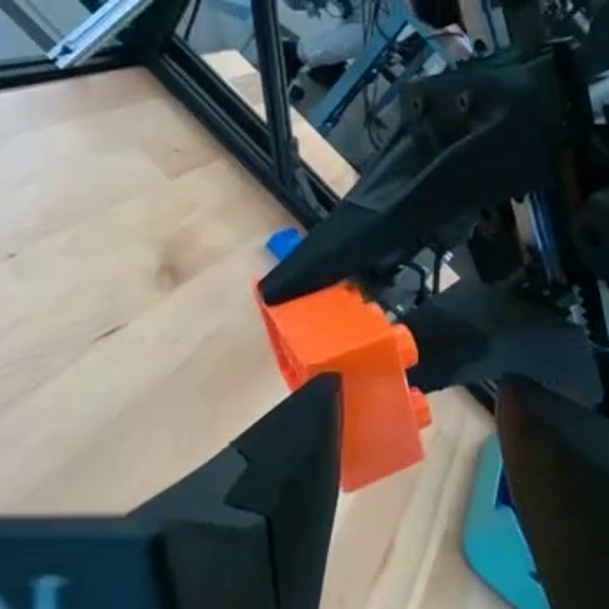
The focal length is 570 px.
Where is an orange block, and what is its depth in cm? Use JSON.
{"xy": [333, 333], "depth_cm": 12.3}
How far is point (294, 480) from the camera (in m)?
0.069
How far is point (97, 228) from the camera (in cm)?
48.3
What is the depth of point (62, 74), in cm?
56.1
